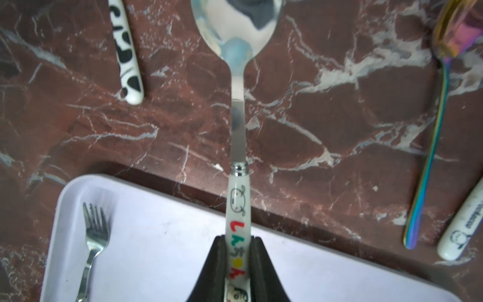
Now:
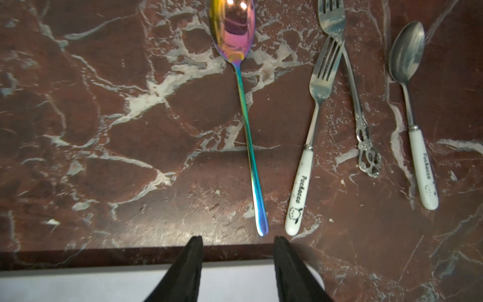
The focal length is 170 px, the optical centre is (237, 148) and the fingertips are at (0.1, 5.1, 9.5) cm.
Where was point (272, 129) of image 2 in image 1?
[456, 141]
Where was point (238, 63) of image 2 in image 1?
[449, 61]
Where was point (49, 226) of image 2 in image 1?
[214, 170]
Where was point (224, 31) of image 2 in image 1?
[460, 24]
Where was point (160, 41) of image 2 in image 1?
[372, 20]
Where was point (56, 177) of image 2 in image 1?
[234, 127]
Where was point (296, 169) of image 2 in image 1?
[468, 191]
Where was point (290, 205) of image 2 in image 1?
[454, 227]
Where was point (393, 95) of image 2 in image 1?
out of view
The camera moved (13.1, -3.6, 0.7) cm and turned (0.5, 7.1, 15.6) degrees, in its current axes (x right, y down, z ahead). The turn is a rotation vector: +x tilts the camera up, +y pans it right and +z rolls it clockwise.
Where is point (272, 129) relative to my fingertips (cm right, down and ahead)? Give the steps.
In image 1: (456, 141)
Lens distortion: small
With the camera's turn undone = (456, 141) rotated by (-0.5, -7.1, -15.6) degrees = (399, 95)
Shift in x = 399 - 272 = 127 px
Pixels from centre = 399 - 237 = 162 px
Depth = (focal length · move right - pixels from centre · move ahead) / shift = (170 · 13.1 - 162 · 0.7) / 127 = (2227 - 113.4) / 127 = 2113.6 / 127 = 16.6 cm
Right of the camera ≈ 3.4 cm
Down from the camera ≈ -1.7 cm
From the fingertips = (right, down, depth) - fingertips = (3.4, -1.7, 16.6) - (0.1, 5.1, 9.5) = (3.3, -6.8, 7.1) cm
Between the fingers? no
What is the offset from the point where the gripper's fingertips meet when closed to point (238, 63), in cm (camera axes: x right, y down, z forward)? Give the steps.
In image 1: (449, 61)
Lens distortion: small
With the camera's turn undone = (449, 61) rotated by (-0.5, -7.1, -15.6) degrees = (376, 29)
Shift in x = 376 - 238 = 138 px
Pixels from centre = 376 - 237 = 139 px
Depth = (focal length · move right - pixels from centre · move ahead) / shift = (170 · 13.1 - 139 · 0.7) / 138 = (2227 - 97.3) / 138 = 2129.7 / 138 = 15.4 cm
Right of the camera ≈ 0.1 cm
Down from the camera ≈ -7.2 cm
From the fingertips = (right, down, depth) - fingertips = (0.1, -7.2, 15.4) - (0.1, 5.1, 9.5) = (0.0, -12.3, 5.9) cm
Between the fingers? no
